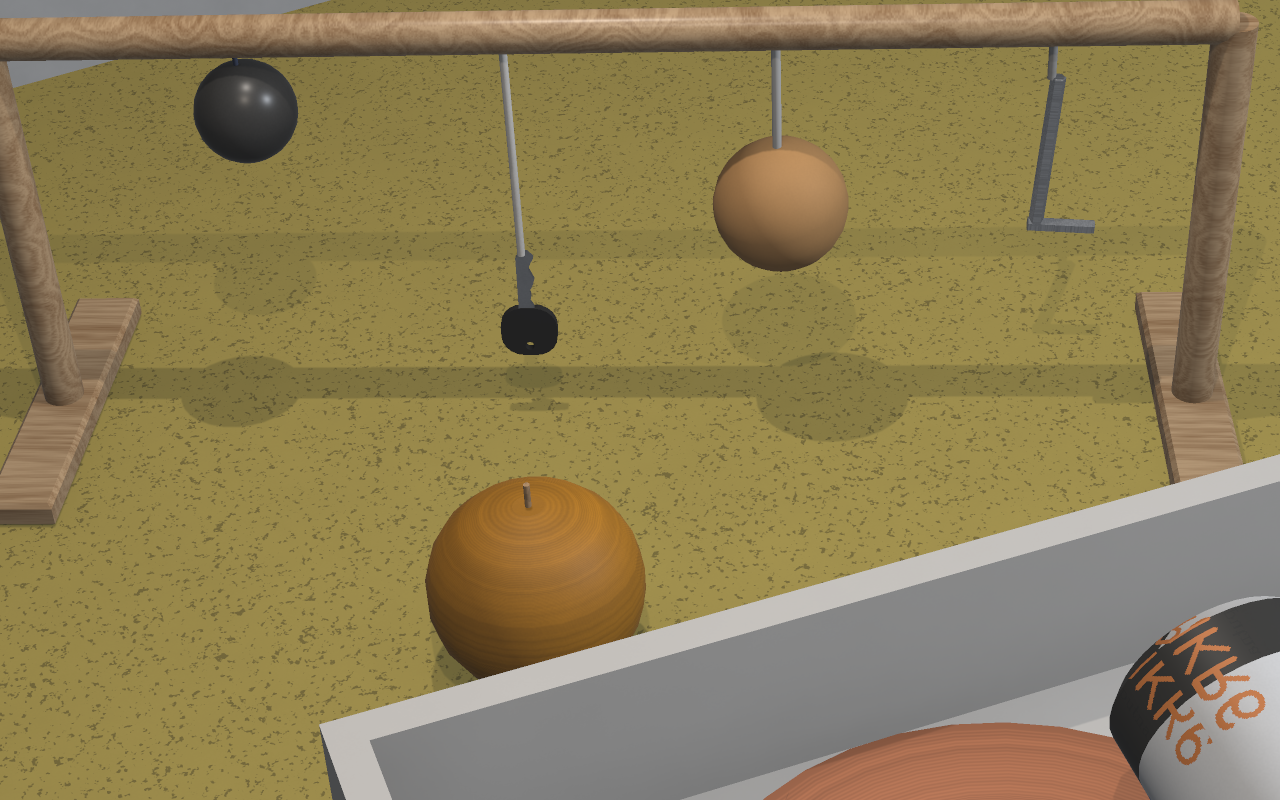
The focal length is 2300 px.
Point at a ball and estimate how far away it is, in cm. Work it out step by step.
Position in the image: (245, 111)
Opposite edges: (193, 111), (297, 111)
Size in the image = 297 − 193 = 104 px
Actual size ≈ 4.2 cm
Distance = focal length × actual size ÷ size in the image = 2300 × 4.2 ÷ 104 = 92.9 cm
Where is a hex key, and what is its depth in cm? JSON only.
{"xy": [1046, 166], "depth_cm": 94.3}
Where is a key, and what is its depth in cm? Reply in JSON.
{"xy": [528, 317], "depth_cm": 100.6}
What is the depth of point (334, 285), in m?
1.131
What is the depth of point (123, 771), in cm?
86.9
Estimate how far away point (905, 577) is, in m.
0.824
